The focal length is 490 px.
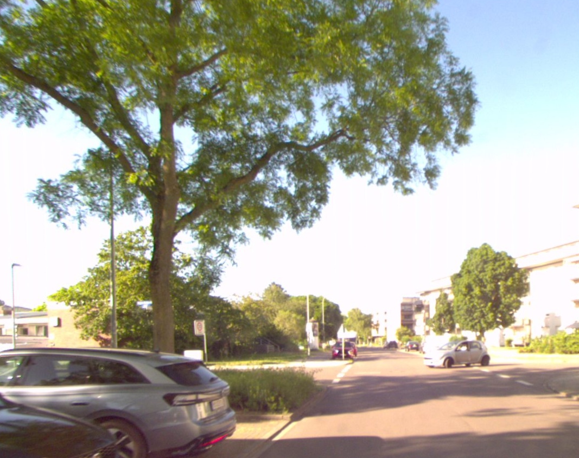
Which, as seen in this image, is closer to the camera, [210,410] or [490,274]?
[210,410]

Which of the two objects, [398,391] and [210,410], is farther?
[398,391]

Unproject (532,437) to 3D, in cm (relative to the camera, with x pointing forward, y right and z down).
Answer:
(698, 395, 328)

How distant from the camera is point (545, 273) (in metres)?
65.9

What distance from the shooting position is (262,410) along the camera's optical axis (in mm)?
10518

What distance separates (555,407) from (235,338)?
3309 centimetres

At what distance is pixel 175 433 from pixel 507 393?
11130mm

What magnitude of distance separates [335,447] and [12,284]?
2302cm

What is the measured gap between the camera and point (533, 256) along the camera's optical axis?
71.1 meters

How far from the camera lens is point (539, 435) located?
714cm

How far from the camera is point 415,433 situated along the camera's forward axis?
802 cm

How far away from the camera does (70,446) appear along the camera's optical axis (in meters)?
4.47

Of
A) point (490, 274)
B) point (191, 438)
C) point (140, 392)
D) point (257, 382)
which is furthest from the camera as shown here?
point (490, 274)

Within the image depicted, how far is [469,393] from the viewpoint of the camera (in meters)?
13.5

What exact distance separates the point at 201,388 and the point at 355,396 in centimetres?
893

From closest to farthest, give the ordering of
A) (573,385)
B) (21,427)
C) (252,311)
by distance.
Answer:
(21,427) < (573,385) < (252,311)

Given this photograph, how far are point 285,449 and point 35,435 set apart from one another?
4172mm

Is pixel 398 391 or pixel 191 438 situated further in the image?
pixel 398 391

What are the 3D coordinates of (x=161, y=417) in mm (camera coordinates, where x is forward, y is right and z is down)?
(5874, -1459, 2198)

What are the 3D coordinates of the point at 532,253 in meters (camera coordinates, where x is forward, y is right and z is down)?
(71.04, 37.17, 3.00)

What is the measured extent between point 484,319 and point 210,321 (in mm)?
27450

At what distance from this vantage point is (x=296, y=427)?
9.91 m

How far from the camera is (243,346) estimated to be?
4594 centimetres
